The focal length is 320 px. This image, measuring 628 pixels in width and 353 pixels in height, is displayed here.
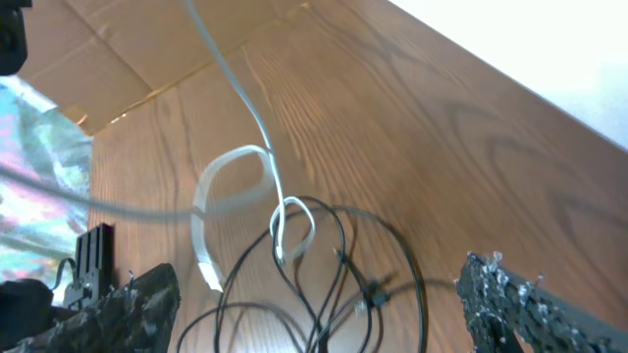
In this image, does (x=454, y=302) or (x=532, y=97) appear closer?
(x=454, y=302)

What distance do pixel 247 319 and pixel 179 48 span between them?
0.670 meters

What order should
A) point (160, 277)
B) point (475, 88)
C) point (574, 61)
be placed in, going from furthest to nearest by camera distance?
point (475, 88) → point (574, 61) → point (160, 277)

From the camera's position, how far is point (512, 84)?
0.488 meters

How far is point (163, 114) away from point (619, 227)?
848 millimetres

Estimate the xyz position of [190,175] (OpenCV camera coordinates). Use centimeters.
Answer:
(-23.5, 0.0, 62.3)

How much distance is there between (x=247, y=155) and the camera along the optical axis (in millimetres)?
600

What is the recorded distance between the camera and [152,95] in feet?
2.755

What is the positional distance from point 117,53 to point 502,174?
32.71 inches

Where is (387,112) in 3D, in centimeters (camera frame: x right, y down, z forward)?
(13.0, -10.7, 54.4)

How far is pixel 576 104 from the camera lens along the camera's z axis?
1.361ft

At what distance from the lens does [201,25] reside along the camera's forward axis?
771mm

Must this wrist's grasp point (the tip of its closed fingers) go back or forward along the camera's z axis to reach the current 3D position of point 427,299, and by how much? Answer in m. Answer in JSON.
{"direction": "forward", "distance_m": 0.275}

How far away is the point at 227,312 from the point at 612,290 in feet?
1.465

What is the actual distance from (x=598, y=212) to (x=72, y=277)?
780mm

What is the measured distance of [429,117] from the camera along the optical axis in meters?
0.507

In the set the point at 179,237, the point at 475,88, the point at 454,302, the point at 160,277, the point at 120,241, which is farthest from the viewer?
the point at 120,241

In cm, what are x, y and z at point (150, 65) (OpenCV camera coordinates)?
(-39.9, -27.4, 78.8)

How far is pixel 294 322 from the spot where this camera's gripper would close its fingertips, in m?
0.348

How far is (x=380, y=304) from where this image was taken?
0.384 metres

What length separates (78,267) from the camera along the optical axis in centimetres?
55.9

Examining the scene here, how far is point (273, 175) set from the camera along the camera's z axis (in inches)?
21.70

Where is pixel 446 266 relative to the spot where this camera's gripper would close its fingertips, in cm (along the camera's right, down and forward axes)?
(16.4, 7.5, 28.7)

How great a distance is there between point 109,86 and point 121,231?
39.9 centimetres

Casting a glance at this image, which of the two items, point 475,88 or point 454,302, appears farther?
point 475,88

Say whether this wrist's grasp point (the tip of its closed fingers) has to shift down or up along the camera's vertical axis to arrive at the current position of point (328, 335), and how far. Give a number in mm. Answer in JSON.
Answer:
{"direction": "down", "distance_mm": 161}

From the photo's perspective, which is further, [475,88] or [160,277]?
[475,88]
